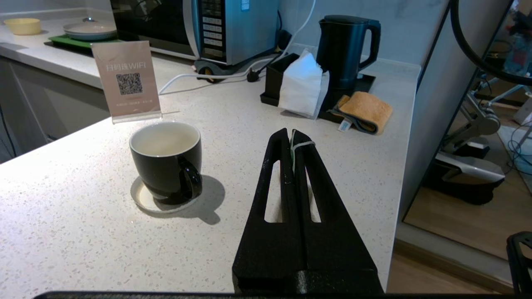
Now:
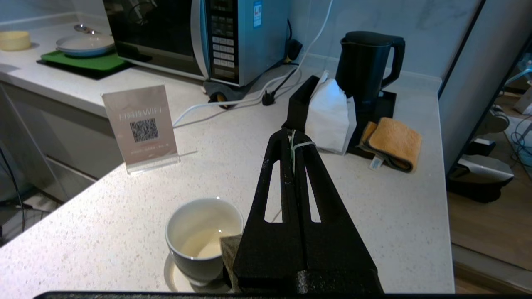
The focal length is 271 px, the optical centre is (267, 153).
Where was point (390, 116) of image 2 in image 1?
[365, 91]
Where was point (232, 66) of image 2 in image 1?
[220, 44]
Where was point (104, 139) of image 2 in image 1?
[102, 112]
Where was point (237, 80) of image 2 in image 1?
[224, 59]
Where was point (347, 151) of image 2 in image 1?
[319, 116]
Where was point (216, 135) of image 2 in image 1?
[199, 101]
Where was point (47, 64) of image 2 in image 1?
[54, 45]
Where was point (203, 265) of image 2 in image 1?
[160, 166]
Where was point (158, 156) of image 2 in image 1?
[142, 111]
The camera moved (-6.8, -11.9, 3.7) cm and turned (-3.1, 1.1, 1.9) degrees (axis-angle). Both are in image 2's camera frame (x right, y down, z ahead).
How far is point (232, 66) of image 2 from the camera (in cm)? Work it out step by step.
In image 1: (220, 44)
Lens distortion: small
With the camera's turn undone = (220, 44) rotated by (3.1, -1.1, -1.9) degrees = (210, 28)
Parallax in y = 28 − 66 = -38 px
Pixels from centre = 28 − 153 = -125 px
Depth = (focal length × move down − pixels from centre × move ahead) ÷ parallax = (271 × (-11.9) − (-125) × 3.7) ÷ (-38) = (-3224.9 − (-462.5)) ÷ (-38) = -2762.4 ÷ (-38) = 72.7 cm
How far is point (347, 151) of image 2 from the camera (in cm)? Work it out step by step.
In image 1: (319, 116)
Lens distortion: small
With the camera's turn undone = (319, 116) rotated by (3.1, -1.1, -1.9) degrees = (313, 99)
Parallax in y = 99 − 151 = -52 px
Pixels from centre = 99 − 153 = -54 px
Depth = (focal length × move down − pixels from centre × move ahead) ÷ parallax = (271 × (-11.9) − (-54) × 3.7) ÷ (-52) = (-3224.9 − (-199.8)) ÷ (-52) = -3025.1 ÷ (-52) = 58.2 cm
